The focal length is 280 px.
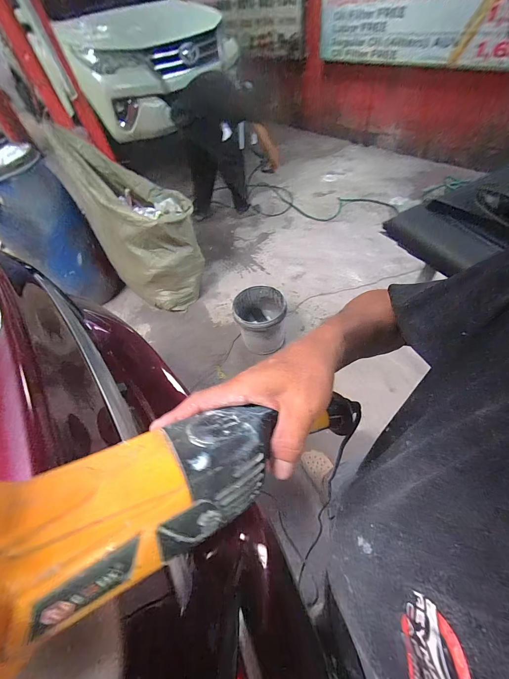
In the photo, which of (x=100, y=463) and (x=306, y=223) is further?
(x=306, y=223)

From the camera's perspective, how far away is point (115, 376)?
0.872 m

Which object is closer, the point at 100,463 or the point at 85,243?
the point at 100,463

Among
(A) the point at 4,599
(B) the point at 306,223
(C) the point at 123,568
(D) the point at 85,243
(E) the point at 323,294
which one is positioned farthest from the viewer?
(B) the point at 306,223

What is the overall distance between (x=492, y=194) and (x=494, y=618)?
4.568 feet

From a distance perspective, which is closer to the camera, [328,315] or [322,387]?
[322,387]

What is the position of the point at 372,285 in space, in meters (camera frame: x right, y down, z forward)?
(0.828, -0.377, 1.957)

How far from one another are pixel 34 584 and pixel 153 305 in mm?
1974

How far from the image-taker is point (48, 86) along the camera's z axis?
130.2 cm

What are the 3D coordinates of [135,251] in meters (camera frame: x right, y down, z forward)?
(-0.697, -0.512, 1.627)

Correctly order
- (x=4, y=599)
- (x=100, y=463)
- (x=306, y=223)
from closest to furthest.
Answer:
1. (x=4, y=599)
2. (x=100, y=463)
3. (x=306, y=223)

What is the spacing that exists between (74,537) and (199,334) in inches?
66.18

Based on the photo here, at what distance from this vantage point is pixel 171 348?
1697 mm

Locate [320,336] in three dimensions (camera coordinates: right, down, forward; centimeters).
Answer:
(6.2, -0.3, 26.2)

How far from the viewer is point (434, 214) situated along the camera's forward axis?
1034 mm

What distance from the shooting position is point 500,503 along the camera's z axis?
0.169 m

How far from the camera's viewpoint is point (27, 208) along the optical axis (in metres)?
1.408

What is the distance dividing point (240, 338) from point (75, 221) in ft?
3.700

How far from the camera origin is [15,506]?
14.9cm

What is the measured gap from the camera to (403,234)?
3.610ft

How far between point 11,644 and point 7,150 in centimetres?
189.0

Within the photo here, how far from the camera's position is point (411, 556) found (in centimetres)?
22.4

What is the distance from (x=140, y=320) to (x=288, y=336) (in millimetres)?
998
